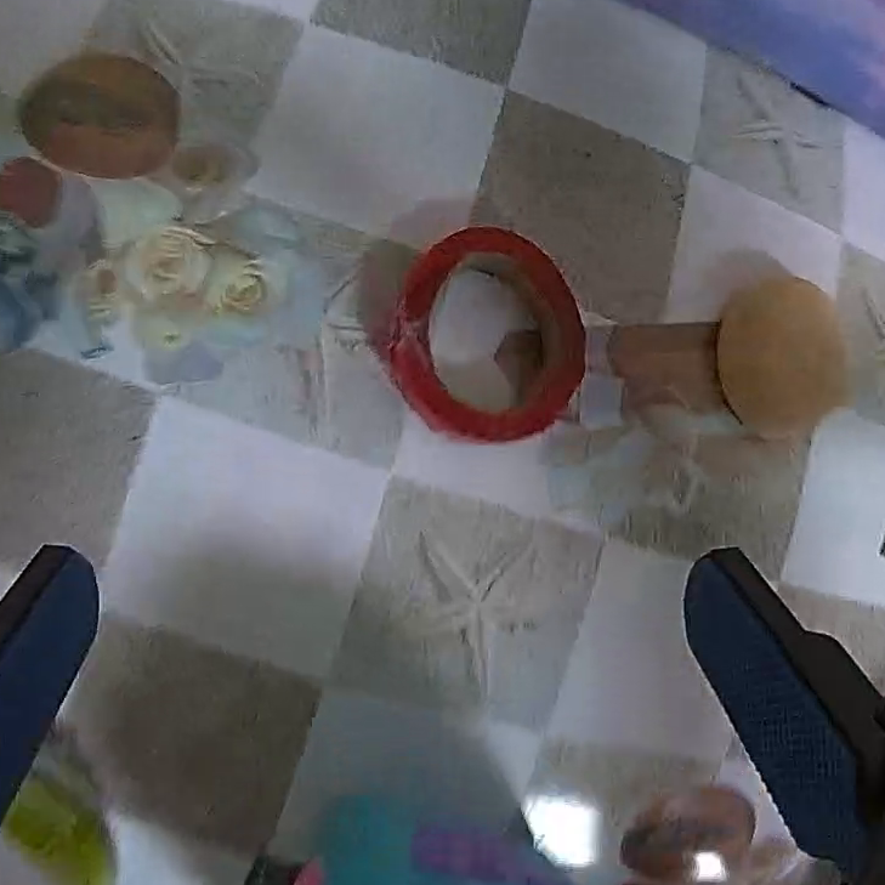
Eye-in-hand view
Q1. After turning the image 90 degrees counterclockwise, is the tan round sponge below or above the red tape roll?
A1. above

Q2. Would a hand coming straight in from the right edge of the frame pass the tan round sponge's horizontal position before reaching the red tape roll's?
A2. yes

